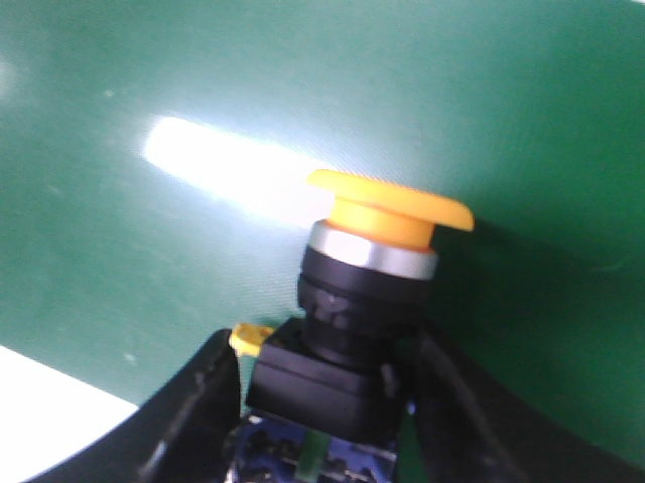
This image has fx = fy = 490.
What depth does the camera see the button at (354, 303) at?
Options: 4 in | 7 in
4 in

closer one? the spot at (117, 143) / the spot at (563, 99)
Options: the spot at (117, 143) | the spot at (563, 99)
the spot at (563, 99)

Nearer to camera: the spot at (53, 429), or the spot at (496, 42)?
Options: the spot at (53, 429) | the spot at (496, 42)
the spot at (496, 42)

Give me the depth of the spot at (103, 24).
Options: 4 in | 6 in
6 in

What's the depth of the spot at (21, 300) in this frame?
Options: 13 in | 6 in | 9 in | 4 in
6 in

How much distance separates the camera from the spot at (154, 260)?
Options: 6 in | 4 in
6 in

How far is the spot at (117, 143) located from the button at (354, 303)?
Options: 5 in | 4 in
4 in

